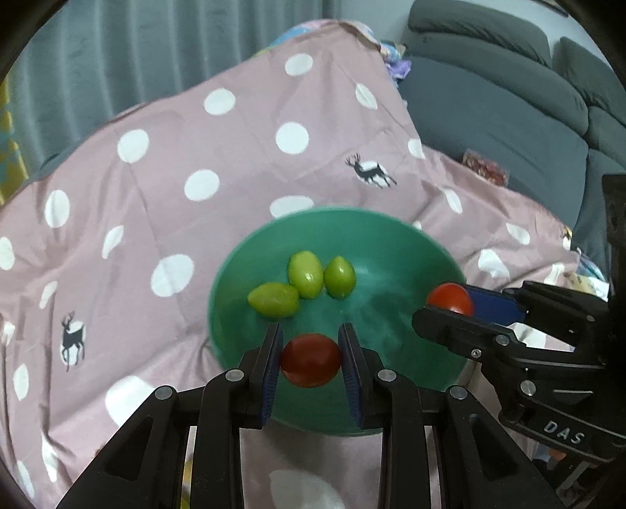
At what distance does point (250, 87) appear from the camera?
40.1cm

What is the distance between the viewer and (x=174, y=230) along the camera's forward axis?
1.098 feet

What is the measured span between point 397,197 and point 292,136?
0.240 m

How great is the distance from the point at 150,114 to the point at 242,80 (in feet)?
0.692

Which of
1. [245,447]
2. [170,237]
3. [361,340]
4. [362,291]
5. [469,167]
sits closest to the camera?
[245,447]

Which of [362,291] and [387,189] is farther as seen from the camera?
[387,189]

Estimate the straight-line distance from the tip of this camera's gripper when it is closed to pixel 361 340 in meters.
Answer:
0.113

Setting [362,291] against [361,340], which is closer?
[361,340]

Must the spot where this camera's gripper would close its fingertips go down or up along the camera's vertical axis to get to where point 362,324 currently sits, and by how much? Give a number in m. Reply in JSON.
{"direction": "down", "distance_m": 0.024}

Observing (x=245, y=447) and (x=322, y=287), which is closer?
(x=245, y=447)

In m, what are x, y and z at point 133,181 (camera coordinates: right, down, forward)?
(-0.337, -0.163, 0.344)

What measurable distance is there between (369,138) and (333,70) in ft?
0.584

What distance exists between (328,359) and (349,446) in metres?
0.119

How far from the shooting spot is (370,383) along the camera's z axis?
0.076 metres

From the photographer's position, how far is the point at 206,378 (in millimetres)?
178

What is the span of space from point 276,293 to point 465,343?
171 millimetres

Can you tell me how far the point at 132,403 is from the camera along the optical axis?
155mm

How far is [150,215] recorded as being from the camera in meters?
0.348

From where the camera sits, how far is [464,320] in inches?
3.60

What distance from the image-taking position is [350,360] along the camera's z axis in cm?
9.1

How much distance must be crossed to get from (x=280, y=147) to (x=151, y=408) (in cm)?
47.5

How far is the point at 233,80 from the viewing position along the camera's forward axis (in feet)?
1.278

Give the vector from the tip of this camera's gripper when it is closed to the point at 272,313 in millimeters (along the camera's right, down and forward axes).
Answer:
(-36, 9, 92)

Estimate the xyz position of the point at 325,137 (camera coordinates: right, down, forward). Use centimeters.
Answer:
(3.0, -26.6, 44.2)

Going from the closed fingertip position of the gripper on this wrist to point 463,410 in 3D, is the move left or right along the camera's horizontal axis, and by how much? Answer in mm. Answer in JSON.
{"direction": "right", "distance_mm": 48}

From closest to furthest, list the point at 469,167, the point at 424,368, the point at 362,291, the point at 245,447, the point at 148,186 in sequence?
1. the point at 245,447
2. the point at 424,368
3. the point at 362,291
4. the point at 148,186
5. the point at 469,167

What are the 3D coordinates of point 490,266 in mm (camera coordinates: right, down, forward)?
(273, -1, 293)
